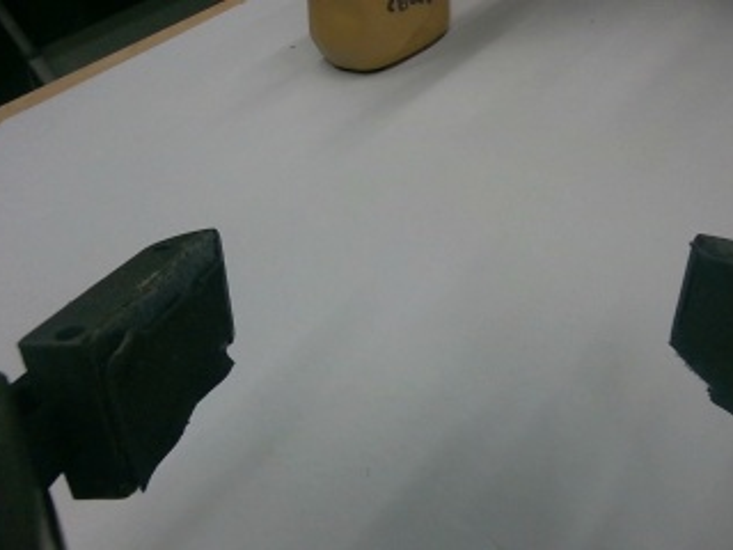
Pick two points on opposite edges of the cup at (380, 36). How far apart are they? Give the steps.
Physical span ≈ 7.4 cm
Edges: (312, 36), (440, 36)
Apparent span = 440 - 312 = 128 px
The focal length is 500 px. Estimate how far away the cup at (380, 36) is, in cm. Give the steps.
Distance from the camera = focal length × physical span / apparent span = 500 × 7.4 / 128 = 28.9 cm
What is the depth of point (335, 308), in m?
0.170
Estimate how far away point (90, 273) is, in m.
0.204
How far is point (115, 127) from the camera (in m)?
0.296
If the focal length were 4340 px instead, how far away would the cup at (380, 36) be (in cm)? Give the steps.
Distance from the camera = focal length × physical span / apparent span = 4340 × 7.4 / 128 = 250.9 cm
